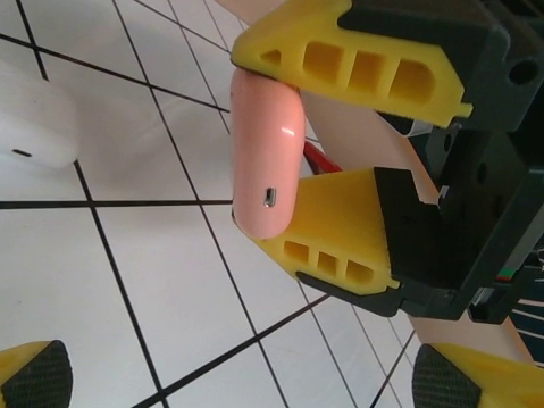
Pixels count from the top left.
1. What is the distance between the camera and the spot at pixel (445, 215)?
about 177 mm
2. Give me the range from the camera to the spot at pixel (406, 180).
about 201 mm
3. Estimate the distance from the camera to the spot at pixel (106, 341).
about 194 mm
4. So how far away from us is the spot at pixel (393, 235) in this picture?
about 174 mm
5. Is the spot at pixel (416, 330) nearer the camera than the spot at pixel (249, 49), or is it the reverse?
the spot at pixel (249, 49)
